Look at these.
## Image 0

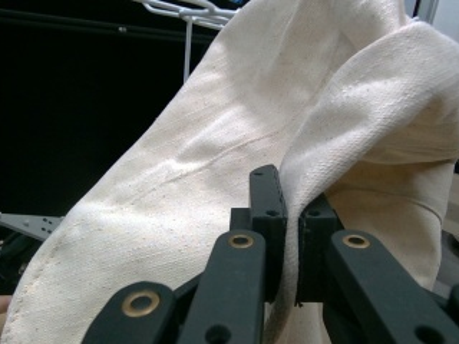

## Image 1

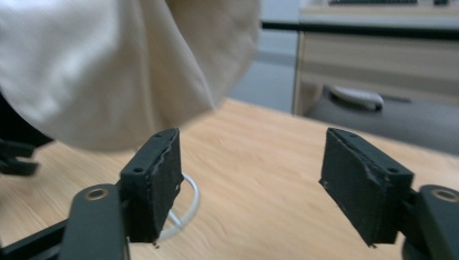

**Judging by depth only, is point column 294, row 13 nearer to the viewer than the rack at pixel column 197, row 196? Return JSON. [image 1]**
{"answer": false}

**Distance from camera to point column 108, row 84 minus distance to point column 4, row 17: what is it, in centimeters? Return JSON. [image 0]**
{"answer_cm": 27.5}

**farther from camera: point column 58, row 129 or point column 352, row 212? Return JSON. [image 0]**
{"answer": "point column 58, row 129"}

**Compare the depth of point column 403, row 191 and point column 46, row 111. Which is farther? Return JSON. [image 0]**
{"answer": "point column 46, row 111"}

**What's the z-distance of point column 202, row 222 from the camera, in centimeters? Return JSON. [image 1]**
{"answer_cm": 33.2}

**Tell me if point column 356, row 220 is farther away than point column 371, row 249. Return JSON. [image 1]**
{"answer": false}

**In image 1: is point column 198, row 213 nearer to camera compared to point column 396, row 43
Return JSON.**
{"answer": true}

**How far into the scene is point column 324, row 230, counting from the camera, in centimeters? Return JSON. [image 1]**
{"answer_cm": 31.0}

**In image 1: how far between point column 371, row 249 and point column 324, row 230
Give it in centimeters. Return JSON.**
{"answer_cm": 5.5}

